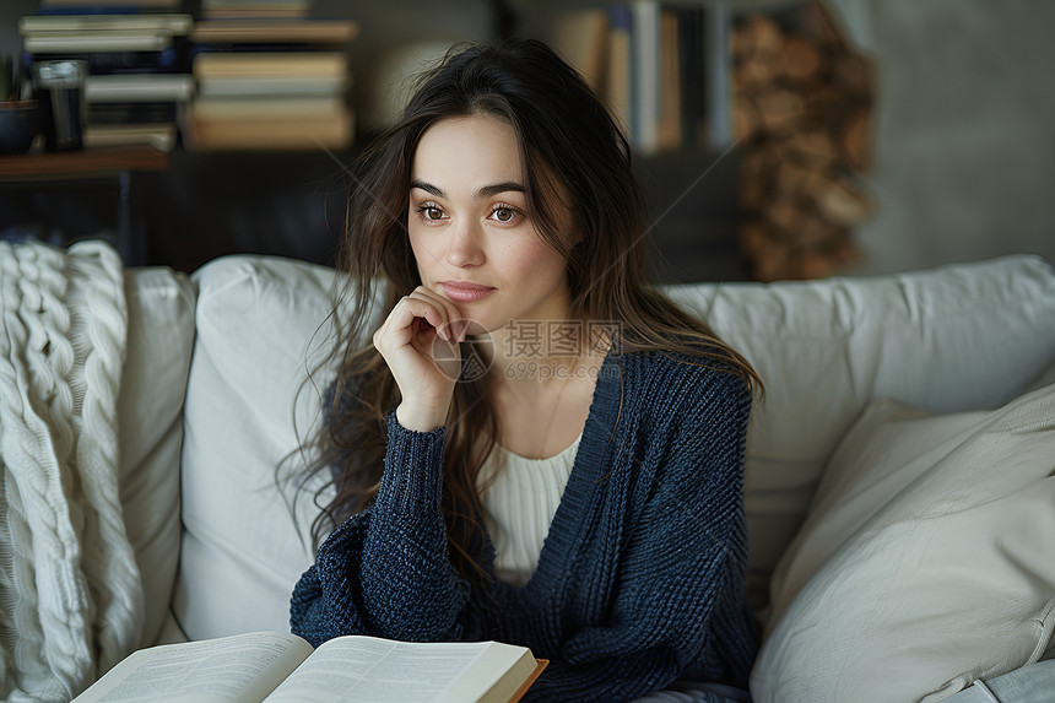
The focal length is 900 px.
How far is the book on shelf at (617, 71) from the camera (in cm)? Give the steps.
Edge pixels: (624, 4), (625, 133)
Real size ≈ 31.2 cm
Size in the image = √((625 − 624)² + (133 − 4)²) = 129 px
Depth = focal length × real size ÷ size in the image = 900 × 31.2 ÷ 129 = 217.7 cm
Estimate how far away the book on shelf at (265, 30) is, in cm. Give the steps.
Edge pixels: (193, 30), (358, 32)
Real size ≈ 34.3 cm
Size in the image = √((358 − 193)² + (32 − 30)²) = 165 px
Depth = focal length × real size ÷ size in the image = 900 × 34.3 ÷ 165 = 187.1 cm
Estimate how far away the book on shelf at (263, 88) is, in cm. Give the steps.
Edge pixels: (197, 89), (346, 87)
Real size ≈ 31.7 cm
Size in the image = √((346 − 197)² + (89 − 87)²) = 149 px
Depth = focal length × real size ÷ size in the image = 900 × 31.7 ÷ 149 = 191.5 cm
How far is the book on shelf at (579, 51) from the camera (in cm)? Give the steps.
Edge pixels: (595, 9), (595, 91)
Real size ≈ 19.8 cm
Size in the image = 91 − 9 = 82 px
Depth = focal length × real size ÷ size in the image = 900 × 19.8 ÷ 82 = 217.3 cm
